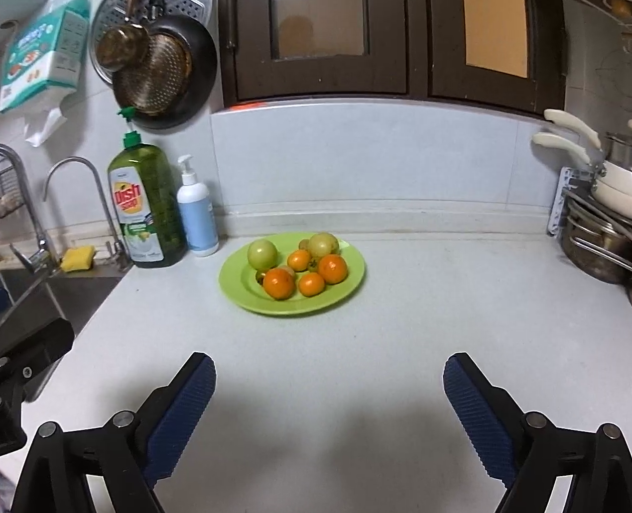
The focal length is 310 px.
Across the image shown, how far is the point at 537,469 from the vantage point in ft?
0.15

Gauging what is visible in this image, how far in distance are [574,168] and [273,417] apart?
2.329 ft

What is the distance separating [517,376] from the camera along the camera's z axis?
0.27 metres

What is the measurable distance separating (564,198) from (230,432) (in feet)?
2.35

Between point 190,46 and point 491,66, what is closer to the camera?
point 190,46

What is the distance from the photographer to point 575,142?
1.460 feet

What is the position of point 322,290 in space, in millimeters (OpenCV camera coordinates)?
(10, 47, 423)

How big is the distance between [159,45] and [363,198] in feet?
1.58

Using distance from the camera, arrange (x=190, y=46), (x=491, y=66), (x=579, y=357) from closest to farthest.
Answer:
(x=579, y=357), (x=190, y=46), (x=491, y=66)

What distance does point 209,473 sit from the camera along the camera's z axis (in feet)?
0.69

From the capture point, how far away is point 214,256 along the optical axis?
546 mm

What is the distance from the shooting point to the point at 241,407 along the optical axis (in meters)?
0.28

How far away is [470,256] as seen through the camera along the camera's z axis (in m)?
0.50

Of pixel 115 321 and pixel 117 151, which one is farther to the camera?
pixel 117 151

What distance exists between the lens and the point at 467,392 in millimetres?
87

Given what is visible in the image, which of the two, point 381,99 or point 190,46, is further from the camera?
point 381,99

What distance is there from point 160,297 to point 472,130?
618 mm

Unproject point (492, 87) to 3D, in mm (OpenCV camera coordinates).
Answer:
(361, -357, 491)

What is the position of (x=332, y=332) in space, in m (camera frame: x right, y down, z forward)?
(0.020, 0.093, 0.366)

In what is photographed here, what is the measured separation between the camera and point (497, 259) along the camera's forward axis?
19.07 inches

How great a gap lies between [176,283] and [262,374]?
0.25 meters

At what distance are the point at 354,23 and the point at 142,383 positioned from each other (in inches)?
27.15

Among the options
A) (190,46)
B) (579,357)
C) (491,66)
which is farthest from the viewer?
(491,66)
